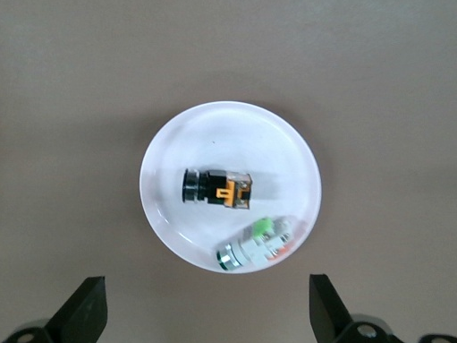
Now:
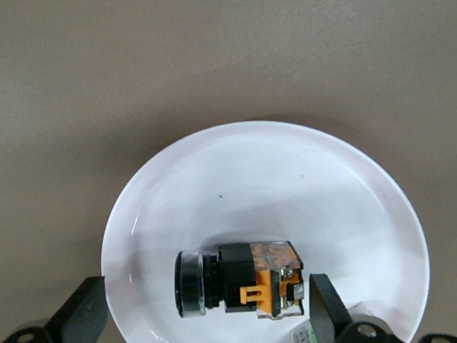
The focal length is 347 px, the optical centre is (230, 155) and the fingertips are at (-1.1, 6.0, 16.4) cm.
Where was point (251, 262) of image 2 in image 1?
[224, 177]
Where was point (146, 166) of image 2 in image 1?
[173, 119]
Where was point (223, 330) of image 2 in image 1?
[203, 223]
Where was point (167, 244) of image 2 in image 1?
[178, 166]
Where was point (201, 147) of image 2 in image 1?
[205, 112]
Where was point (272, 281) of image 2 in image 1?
[234, 188]
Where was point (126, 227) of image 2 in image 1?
[156, 154]
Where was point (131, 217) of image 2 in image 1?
[160, 149]
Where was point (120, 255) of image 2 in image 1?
[150, 169]
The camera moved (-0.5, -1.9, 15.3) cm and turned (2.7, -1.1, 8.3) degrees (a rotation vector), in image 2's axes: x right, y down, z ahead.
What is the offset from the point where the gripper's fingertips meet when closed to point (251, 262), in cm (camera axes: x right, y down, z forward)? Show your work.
Match in image 1: (224, 177)
Lens distortion: small
Without the rotation = (224, 177) rotated by (-2.7, 1.1, -8.3) degrees = (235, 194)
Parallax in y = 194 - 262 = -68 px
Pixels from centre = 194 - 155 = 39 px
Depth = (focal length * move down - pixels from centre * move ahead) / parallax = (347 * (-1.9) - 39 * 15.3) / (-68) = (-659.3 - 596.7) / (-68) = -1256 / (-68) = 18.5 cm
Right of the camera = (x - centre x) * depth / focal length = (251 - 230) * 18.5 / 347 = 1.1 cm
Down from the camera = (y - centre y) * depth / focal length = (262 - 155) * 18.5 / 347 = 5.7 cm
Offset = (right, down, depth) - fingertips = (1.1, 5.7, 18.5) - (-1.1, 6.0, 16.4) = (2.2, -0.3, 2.1) cm
Is that point where the fingertips would close? no
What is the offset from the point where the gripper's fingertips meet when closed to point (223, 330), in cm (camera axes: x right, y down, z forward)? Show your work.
Match in image 1: (203, 223)
Lens distortion: small
Without the rotation = (203, 223) rotated by (-2.7, 1.1, -8.3) degrees = (221, 243)
Parallax in y = 243 - 330 = -87 px
Pixels from centre = 243 - 155 = 88 px
Depth = (focal length * move down - pixels from centre * move ahead) / parallax = (347 * (-1.9) - 88 * 15.3) / (-87) = (-659.3 - 1346.4) / (-87) = -2005.7 / (-87) = 23.1 cm
Right of the camera = (x - centre x) * depth / focal length = (223 - 230) * 23.1 / 347 = -0.5 cm
Down from the camera = (y - centre y) * depth / focal length = (330 - 155) * 23.1 / 347 = 11.6 cm
Offset = (right, down, depth) - fingertips = (-0.5, 11.6, 23.1) - (-1.1, 6.0, 16.4) = (0.6, 5.6, 6.7) cm
Is that point where the fingertips would close? no
